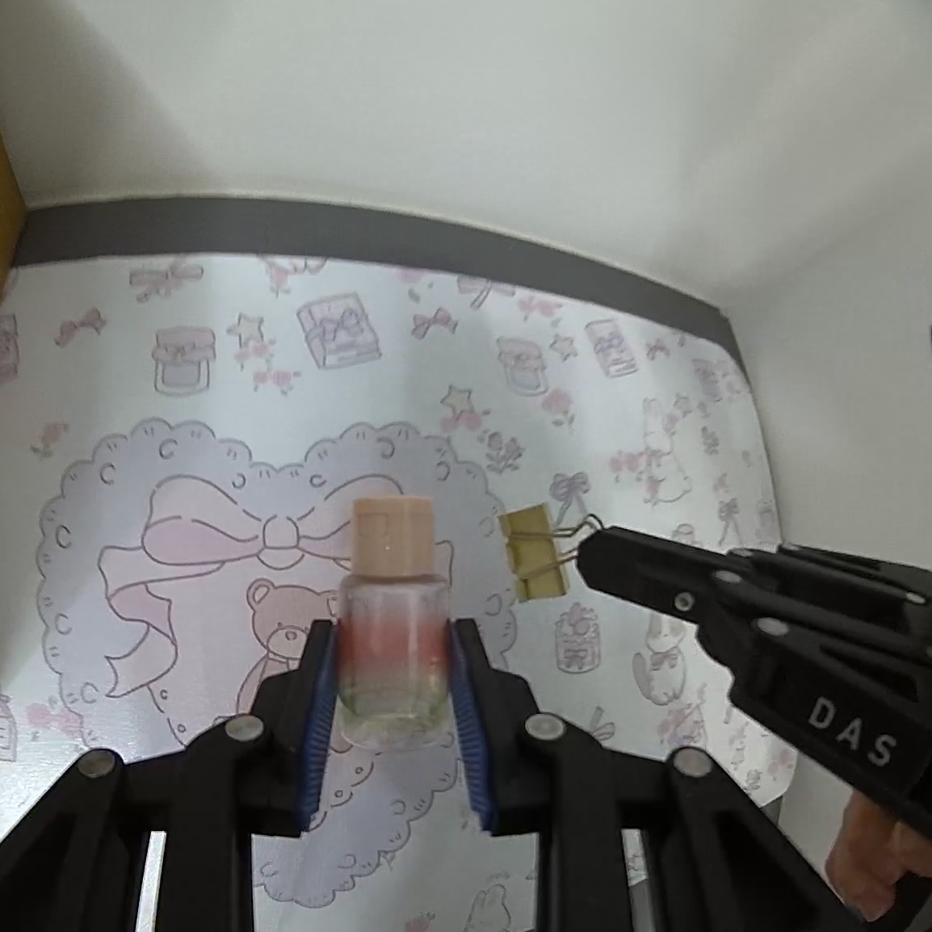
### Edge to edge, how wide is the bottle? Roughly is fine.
about 28 millimeters

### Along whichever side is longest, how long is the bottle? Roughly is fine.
about 59 millimeters

